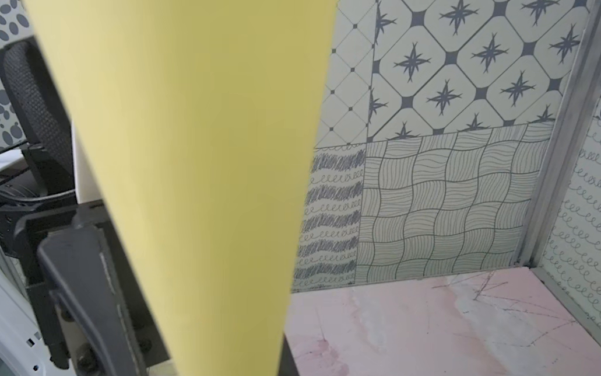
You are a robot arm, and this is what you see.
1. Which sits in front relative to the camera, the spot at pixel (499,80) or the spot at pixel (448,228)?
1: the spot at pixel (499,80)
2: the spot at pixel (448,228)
1: the spot at pixel (499,80)
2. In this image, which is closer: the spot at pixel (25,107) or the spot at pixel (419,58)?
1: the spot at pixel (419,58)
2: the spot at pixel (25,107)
2: the spot at pixel (25,107)
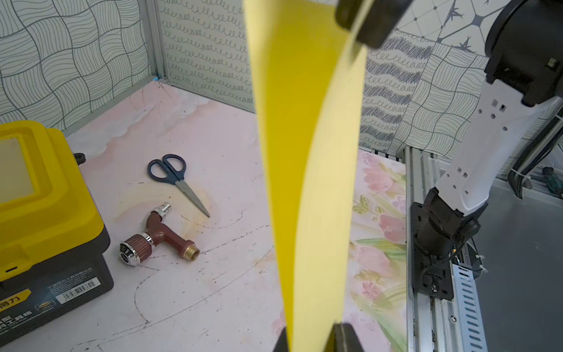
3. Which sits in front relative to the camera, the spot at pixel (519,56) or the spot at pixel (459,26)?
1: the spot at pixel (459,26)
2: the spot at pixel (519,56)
2: the spot at pixel (519,56)
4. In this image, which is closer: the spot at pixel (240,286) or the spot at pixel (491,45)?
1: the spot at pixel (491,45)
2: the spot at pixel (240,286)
1: the spot at pixel (491,45)
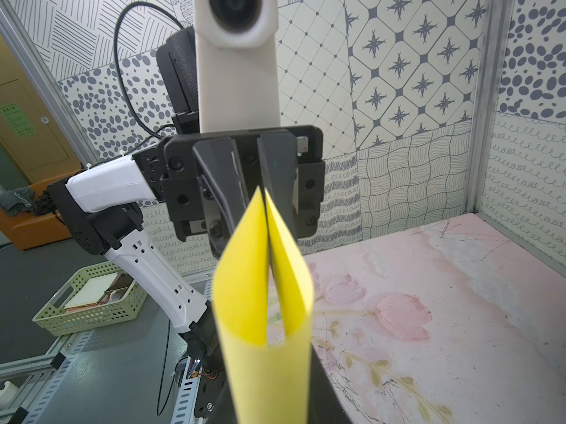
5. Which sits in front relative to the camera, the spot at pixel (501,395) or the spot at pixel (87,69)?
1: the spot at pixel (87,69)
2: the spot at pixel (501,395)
2: the spot at pixel (501,395)
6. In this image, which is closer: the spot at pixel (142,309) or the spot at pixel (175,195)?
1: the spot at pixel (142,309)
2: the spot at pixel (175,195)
2: the spot at pixel (175,195)
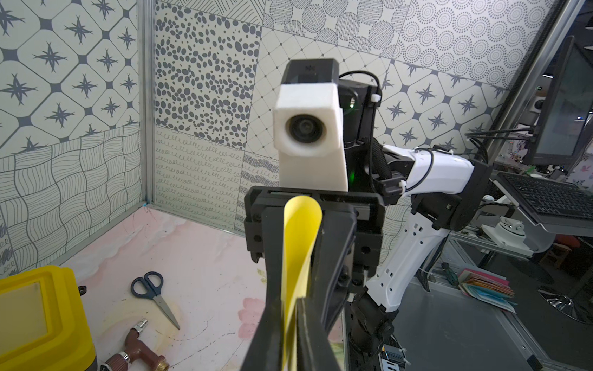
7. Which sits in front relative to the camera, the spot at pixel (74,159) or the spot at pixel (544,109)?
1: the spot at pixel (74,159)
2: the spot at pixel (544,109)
2: the spot at pixel (544,109)
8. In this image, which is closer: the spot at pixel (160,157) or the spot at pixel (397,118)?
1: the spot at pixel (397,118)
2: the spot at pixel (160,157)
1: the spot at pixel (397,118)
